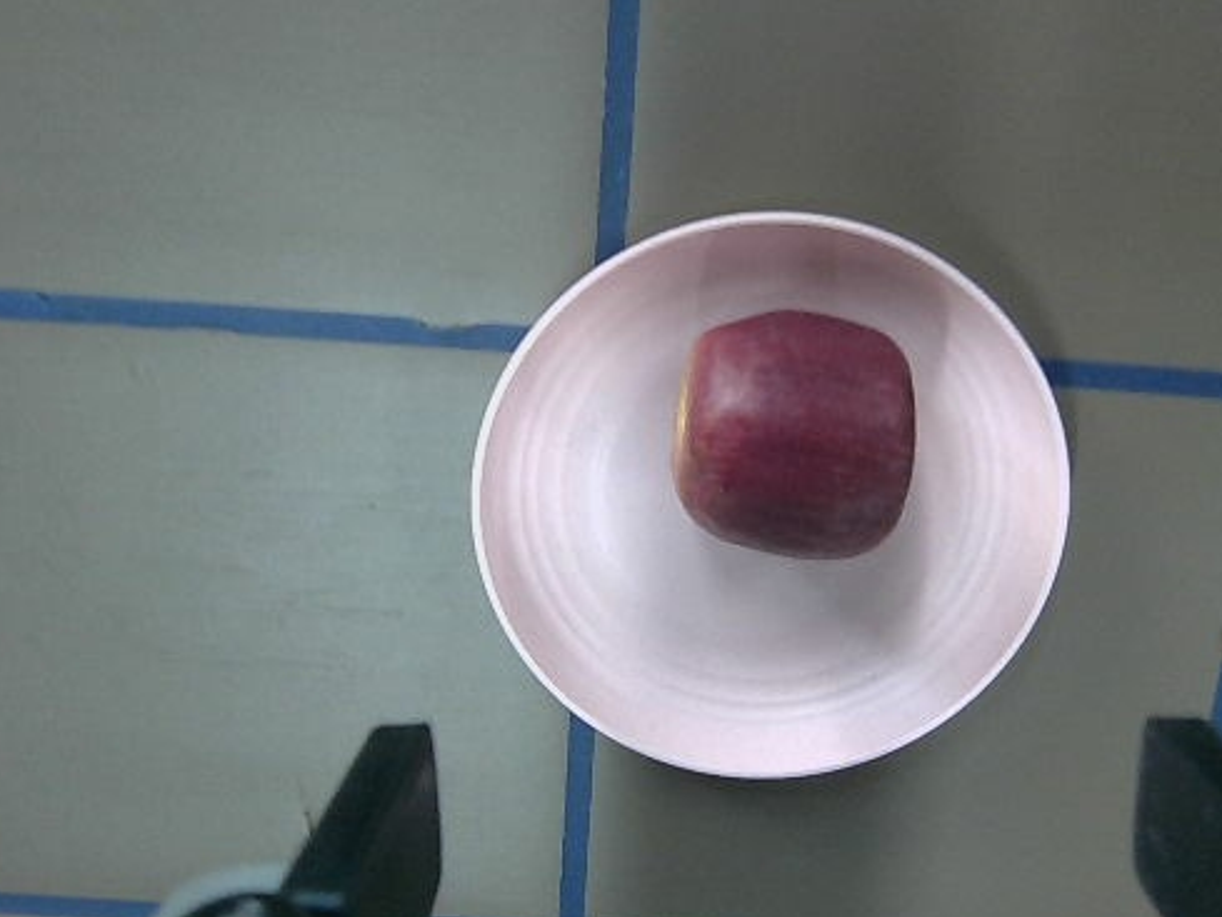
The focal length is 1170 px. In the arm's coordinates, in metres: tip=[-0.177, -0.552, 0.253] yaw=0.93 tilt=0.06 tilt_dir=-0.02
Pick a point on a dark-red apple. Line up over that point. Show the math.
Dark-red apple: pixel (793, 428)
Going straight down, the gripper lands at: (735, 453)
Error right in the image ≈ 0.016 m
Error up in the image ≈ 0.007 m
Image right, in the arm's axes = (cos(yaw), sin(yaw)) = (cos(0.93), sin(0.93)) = (0.598, 0.802)
Image up, in the arm's axes = (-sin(yaw), cos(yaw)) = (-0.802, 0.598)
Move = error right * image right + error up * image up = 0.016 * (0.598, 0.802) + 0.007 * (-0.802, 0.598) = (0.004, 0.017) m
Goal = tip + move = (-0.177, -0.552) + (0.004, 0.017) = (-0.173, -0.535) m
Distance to move = sqrt(0.004^2 + 0.017^2) = 0.017 m
Lined up already (within 0.02 m)? 0.017 < 0.02, so yes
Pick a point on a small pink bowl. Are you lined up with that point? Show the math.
Small pink bowl: pixel (725, 660)
Going straight down, the gripper lands at: (735, 453)
Error right in the image ≈ 0.000 m
Error up in the image ≈ -0.096 m
Image right, in the arm's axes = (cos(yaw), sin(yaw)) = (cos(0.93), sin(0.93)) = (0.598, 0.802)
Image up, in the arm's axes = (-sin(yaw), cos(yaw)) = (-0.802, 0.598)
Move = error right * image right + error up * image up = 0.000 * (0.598, 0.802) + (-0.096) * (-0.802, 0.598) = (0.077, -0.057) m
Goal = tip + move = (-0.177, -0.552) + (0.077, -0.057) = (-0.100, -0.609) m
Distance to move = sqrt(0.077^2 + (-0.057)^2) = 0.096 m
Lined up (within 0.02 m)? 0.096 >= 0.02, so no
